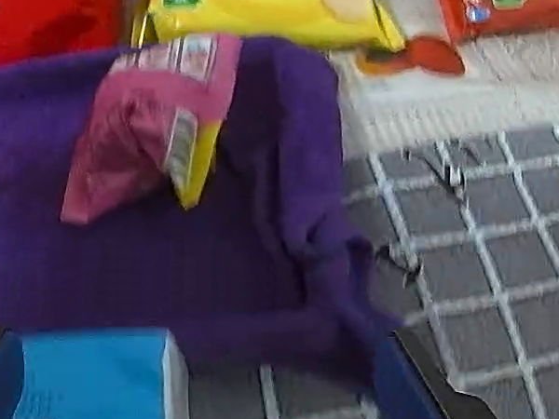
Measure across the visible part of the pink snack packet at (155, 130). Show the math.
True size ≈ 6.9 cm
Endpoints: (90, 110), (214, 149)
Apparent size = √((214 − 90)² + (149 − 110)²) = 130 px
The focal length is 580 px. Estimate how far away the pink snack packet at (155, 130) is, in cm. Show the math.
Depth = focal length × true size / apparent size = 580 × 6.9 / 130 = 30.8 cm
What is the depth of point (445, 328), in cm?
25.1
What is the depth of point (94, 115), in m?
0.303
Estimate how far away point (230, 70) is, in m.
0.317
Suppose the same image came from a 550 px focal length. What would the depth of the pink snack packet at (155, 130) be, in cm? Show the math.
Depth = focal length × true size / apparent size = 550 × 6.9 / 130 = 29.2 cm
